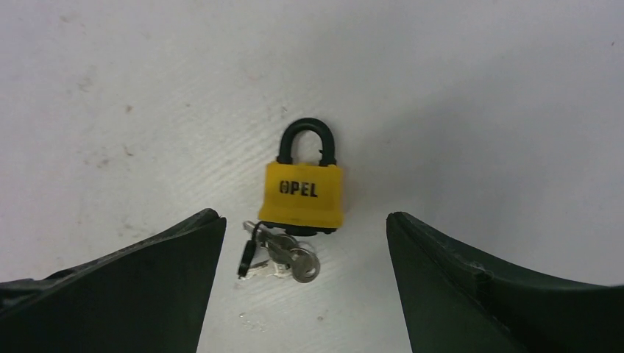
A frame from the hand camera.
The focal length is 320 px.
What distance separates the surface at <246, 190> from the camera?
(A) 12 cm (B) 7 cm (C) 21 cm
C
What distance separates the yellow padlock at <303, 191> from the camera?
(A) 9 cm (B) 18 cm (C) 2 cm (D) 4 cm
B
What distance separates the surface at <158, 95> from the camera?
(A) 32 cm (B) 21 cm
B
What distance separates the surface at <478, 162> from the camera?
(A) 19 cm (B) 60 cm (C) 11 cm (D) 34 cm
A
What distance separates the surface at <319, 196> from the camera?
(A) 18 cm (B) 7 cm (C) 11 cm (D) 5 cm
A
What distance separates the surface at <252, 34> from the camera?
(A) 31 cm (B) 48 cm (C) 20 cm
C
Give me the depth of the surface at <310, 117>.
(A) 32 cm (B) 51 cm (C) 20 cm (D) 81 cm
C
